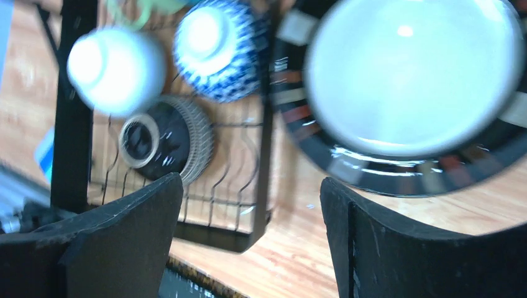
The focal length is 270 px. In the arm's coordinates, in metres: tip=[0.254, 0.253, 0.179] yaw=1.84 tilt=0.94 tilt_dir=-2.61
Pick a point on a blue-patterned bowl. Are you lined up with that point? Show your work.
Blue-patterned bowl: pixel (220, 53)
Where the gripper would land, going straight down: (307, 165)
Gap right in the image ≈ -0.067 m
Gap up in the image ≈ 0.113 m
Image right, in the arm's axes = (cos(yaw), sin(yaw)) = (cos(1.84), sin(1.84)) = (-0.266, 0.964)
Image up, in the arm's axes = (-sin(yaw), cos(yaw)) = (-0.964, -0.266)
Move = gap right · image right + gap up · image up = -0.067 · (-0.266, 0.964) + 0.113 · (-0.964, -0.266) = (-0.091, -0.095) m
Goal = tip + move = (0.254, 0.253) + (-0.091, -0.095) = (0.163, 0.158) m
Length of the move = √((-0.091)² + (-0.095)²) = 0.132 m
Lined up (within 0.02 m)? 0.132 ≥ 0.02, so no
